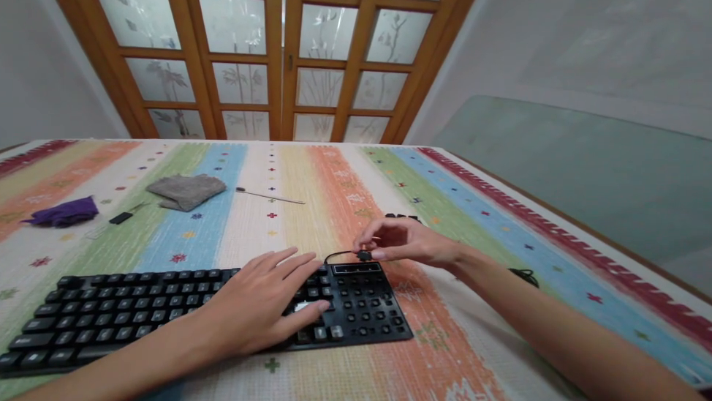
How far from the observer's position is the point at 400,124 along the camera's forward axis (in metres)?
2.333

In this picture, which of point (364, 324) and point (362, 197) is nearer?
point (364, 324)

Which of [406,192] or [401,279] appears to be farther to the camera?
[406,192]

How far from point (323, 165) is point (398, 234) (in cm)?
43.2

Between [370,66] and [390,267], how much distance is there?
206.4cm

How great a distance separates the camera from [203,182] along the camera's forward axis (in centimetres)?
44.6

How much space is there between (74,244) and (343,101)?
2.175m

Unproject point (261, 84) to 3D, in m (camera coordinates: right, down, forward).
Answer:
(-0.767, -1.262, 1.752)

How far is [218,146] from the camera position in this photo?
0.690 metres

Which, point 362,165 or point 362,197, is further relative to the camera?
point 362,165

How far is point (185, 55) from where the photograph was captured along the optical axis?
1.368 m

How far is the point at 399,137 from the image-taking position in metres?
2.478

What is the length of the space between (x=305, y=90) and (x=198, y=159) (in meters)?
1.679

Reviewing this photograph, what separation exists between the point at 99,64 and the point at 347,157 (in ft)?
6.920

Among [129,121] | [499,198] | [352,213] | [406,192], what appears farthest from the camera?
[129,121]

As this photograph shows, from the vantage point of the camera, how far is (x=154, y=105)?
154.4 cm

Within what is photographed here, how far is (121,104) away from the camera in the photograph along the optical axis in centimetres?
143.2

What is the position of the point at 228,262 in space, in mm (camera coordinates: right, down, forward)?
(-196, 129, 318)

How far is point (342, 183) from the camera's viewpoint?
61.0cm

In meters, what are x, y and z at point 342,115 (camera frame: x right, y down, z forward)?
(-0.133, -1.029, 2.138)

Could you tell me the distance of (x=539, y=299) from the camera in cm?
29.6

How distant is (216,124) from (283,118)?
611mm

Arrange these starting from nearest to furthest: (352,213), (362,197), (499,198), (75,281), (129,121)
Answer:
1. (75,281)
2. (352,213)
3. (362,197)
4. (499,198)
5. (129,121)
